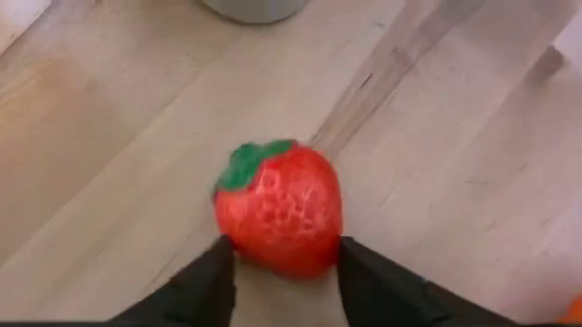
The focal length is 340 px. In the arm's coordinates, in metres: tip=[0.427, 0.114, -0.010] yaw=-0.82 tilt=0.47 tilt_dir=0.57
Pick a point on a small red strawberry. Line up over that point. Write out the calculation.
Small red strawberry: at (280, 210)
Going straight down, the gripper lands at: (288, 250)
Error right in the image ≈ -0.005 m
Error up in the image ≈ 0.013 m
Image right, in the arm's axes = (cos(yaw), sin(yaw)) = (cos(-0.82), sin(-0.82)) = (0.682, -0.731)
Image up, in the arm's axes = (-sin(yaw), cos(yaw)) = (0.731, 0.682)
Move = error right · image right + error up · image up = -0.005 · (0.682, -0.731) + 0.013 · (0.731, 0.682) = (0.006, 0.013) m
New position = tip + move = (0.427, 0.114) + (0.006, 0.013) = (0.433, 0.127) m
Distance to move = √(0.006² + 0.013²) = 0.014 m
Lined up already (within 0.02 m)? 0.014 < 0.02, so yes
